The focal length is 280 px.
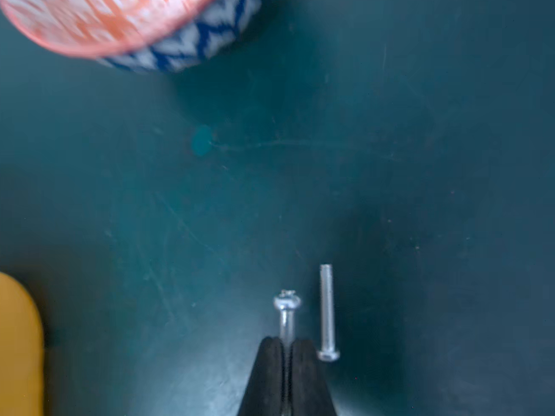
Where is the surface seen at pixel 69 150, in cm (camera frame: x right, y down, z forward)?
(-11.7, -3.1, 15.9)

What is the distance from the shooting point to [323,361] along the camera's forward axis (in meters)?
0.118

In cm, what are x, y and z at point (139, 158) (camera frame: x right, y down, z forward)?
(-7.2, -2.5, 14.8)

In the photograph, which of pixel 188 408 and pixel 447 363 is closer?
pixel 447 363

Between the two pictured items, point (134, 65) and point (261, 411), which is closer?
point (261, 411)

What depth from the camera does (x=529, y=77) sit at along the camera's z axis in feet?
0.359

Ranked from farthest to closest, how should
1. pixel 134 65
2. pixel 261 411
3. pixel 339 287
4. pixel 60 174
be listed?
pixel 60 174, pixel 339 287, pixel 134 65, pixel 261 411

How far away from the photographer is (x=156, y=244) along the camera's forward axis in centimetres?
14.1

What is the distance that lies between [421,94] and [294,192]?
6.6 cm

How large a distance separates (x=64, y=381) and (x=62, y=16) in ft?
0.516

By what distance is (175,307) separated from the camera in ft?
0.445

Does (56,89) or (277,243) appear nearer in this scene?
(277,243)

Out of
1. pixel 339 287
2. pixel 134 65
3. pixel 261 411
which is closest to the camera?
pixel 261 411

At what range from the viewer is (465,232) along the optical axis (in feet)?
0.362

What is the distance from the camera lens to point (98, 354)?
143 millimetres

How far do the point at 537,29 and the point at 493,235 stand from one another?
0.259 ft

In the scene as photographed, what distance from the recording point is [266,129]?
0.435 feet

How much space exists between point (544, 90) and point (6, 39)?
294 millimetres

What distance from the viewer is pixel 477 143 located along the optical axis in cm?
11.2

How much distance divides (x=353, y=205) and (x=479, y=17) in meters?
0.089

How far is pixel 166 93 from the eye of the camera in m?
0.147

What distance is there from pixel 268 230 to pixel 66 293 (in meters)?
0.113

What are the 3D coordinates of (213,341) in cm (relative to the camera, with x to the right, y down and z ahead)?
(-2.9, 5.5, 13.0)
